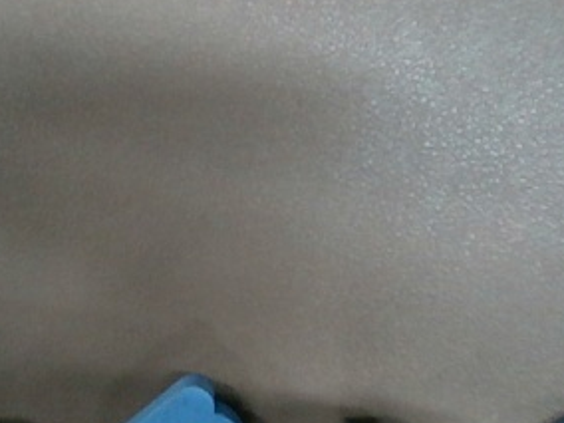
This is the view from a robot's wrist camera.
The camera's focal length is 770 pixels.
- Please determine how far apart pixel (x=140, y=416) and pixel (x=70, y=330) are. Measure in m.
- roughly 0.021 metres
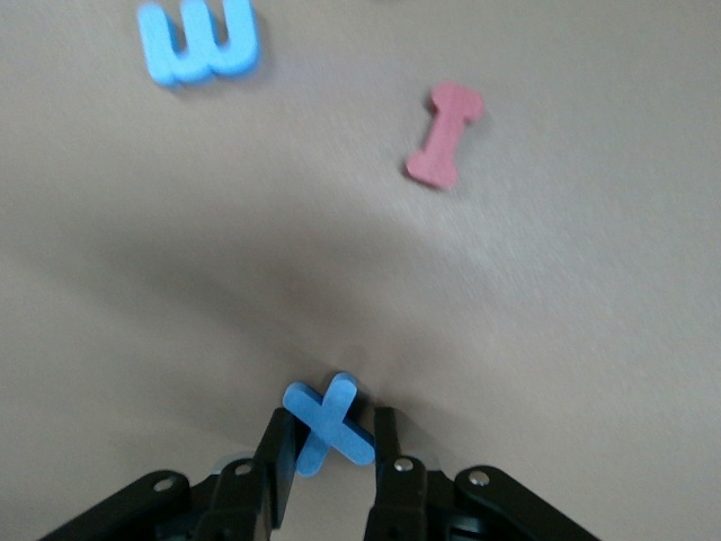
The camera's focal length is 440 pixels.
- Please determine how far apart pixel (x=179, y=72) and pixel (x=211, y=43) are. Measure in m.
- roughly 0.014 metres
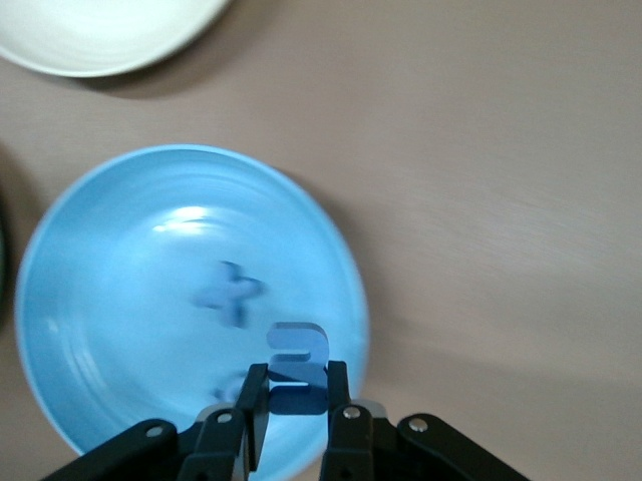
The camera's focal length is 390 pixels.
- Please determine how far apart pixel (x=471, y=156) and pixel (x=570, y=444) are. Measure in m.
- roughly 0.173 metres
